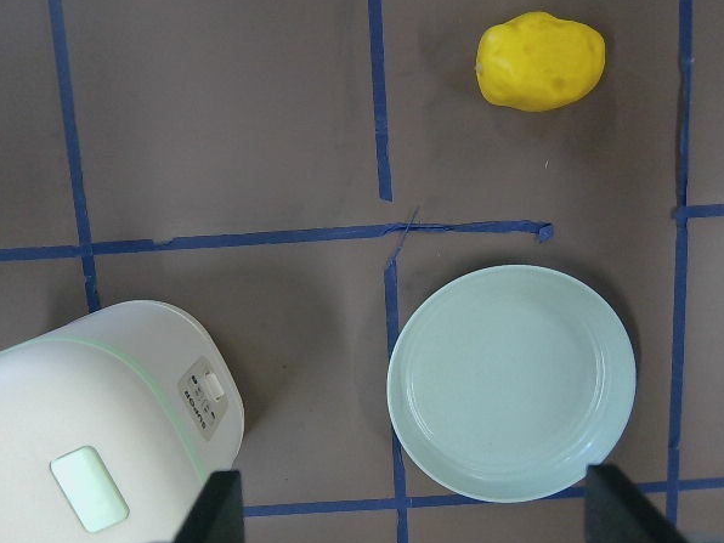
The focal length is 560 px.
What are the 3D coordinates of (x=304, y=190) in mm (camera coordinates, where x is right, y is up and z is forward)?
(-46, 65, 448)

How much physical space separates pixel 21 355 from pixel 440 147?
0.314m

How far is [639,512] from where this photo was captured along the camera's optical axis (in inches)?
4.69

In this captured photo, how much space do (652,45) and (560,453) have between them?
1.098ft

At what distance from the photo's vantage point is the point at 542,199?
1.464 feet

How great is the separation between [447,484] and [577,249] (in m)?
0.219

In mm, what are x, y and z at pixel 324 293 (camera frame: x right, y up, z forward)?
(-30, -18, 461)

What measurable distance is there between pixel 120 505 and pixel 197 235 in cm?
22.1

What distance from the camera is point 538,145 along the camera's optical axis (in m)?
0.439

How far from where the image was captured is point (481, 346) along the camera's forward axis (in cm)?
45.8

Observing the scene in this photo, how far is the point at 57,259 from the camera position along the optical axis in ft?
1.510

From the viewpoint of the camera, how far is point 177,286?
46.2 centimetres

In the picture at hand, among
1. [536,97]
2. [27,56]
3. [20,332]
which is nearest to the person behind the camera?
[536,97]

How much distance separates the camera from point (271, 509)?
19.44 inches

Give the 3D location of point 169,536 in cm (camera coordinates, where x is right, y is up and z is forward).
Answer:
(-10.4, -14.4, 30.6)

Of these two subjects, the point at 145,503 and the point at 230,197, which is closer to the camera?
the point at 145,503

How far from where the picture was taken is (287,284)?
46.1 cm

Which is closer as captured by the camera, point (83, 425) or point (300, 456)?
point (83, 425)

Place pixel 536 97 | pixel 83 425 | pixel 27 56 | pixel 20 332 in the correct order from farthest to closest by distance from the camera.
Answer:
pixel 20 332 → pixel 27 56 → pixel 536 97 → pixel 83 425

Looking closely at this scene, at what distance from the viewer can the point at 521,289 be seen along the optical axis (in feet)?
1.457

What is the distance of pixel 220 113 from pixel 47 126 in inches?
5.36

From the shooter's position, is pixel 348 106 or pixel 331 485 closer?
pixel 348 106

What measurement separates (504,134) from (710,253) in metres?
0.196
